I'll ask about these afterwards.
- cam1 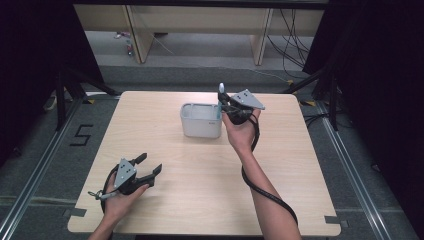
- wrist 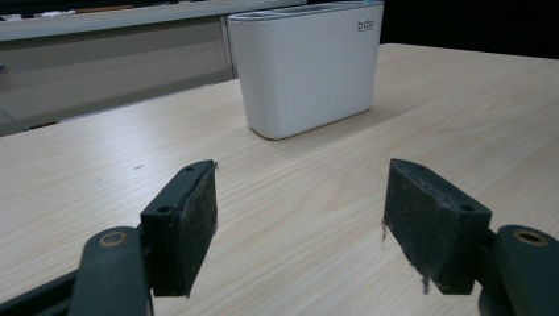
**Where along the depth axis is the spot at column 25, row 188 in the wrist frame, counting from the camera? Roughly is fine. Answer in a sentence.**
The distance between the camera and the spot at column 25, row 188 in the wrist frame comes out to 10 inches.

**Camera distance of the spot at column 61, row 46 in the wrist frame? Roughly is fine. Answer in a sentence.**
The picture puts the spot at column 61, row 46 in the wrist frame at a depth of 45 inches.

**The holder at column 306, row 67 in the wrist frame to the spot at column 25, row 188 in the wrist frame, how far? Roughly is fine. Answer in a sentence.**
From the holder at column 306, row 67 in the wrist frame to the spot at column 25, row 188 in the wrist frame it is 10 inches.

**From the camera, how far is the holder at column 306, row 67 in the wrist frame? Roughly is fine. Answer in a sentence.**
Along the camera's viewing axis, the holder at column 306, row 67 in the wrist frame is 10 inches out.

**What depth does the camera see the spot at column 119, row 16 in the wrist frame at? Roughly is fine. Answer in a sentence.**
The distance between the camera and the spot at column 119, row 16 in the wrist frame comes out to 47 inches.

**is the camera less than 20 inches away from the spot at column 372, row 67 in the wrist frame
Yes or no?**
Yes

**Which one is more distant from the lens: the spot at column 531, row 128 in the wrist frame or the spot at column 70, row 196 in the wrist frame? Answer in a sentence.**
Looking at the spot at column 531, row 128 in the wrist frame and the spot at column 70, row 196 in the wrist frame, the one further back is the spot at column 531, row 128 in the wrist frame.

